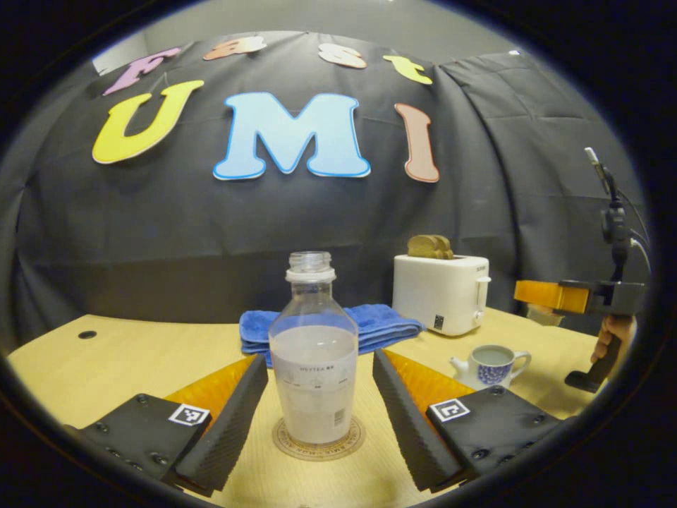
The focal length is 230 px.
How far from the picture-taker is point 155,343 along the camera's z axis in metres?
0.321

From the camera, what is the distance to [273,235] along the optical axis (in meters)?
0.459

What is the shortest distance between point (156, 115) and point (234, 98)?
24.4cm

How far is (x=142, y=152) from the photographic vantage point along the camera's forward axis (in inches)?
14.40

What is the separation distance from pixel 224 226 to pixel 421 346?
1.584ft

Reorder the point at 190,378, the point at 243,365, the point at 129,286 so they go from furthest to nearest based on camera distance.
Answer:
the point at 129,286
the point at 190,378
the point at 243,365

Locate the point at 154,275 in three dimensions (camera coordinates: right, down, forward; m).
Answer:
(-0.422, 0.055, 0.392)

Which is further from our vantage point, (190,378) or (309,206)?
(309,206)

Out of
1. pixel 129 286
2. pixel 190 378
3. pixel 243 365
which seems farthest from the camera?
pixel 129 286

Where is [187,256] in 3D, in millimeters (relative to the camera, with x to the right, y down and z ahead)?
(-328, 4, 413)

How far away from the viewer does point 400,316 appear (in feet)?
1.627

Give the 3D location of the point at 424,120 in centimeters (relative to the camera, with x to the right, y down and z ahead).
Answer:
(29.6, -49.3, 57.8)

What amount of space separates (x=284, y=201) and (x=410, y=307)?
38.2cm

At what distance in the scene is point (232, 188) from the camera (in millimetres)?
437

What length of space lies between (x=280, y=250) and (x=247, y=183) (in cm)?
18.7

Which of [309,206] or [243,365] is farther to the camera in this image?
[309,206]

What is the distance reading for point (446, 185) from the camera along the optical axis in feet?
1.907

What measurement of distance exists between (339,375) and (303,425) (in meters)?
0.067

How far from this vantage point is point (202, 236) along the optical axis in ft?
1.383

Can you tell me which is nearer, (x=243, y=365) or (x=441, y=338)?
(x=243, y=365)

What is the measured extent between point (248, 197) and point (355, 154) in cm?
27.9

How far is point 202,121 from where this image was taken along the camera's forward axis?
40.9cm

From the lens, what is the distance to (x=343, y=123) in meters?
0.498
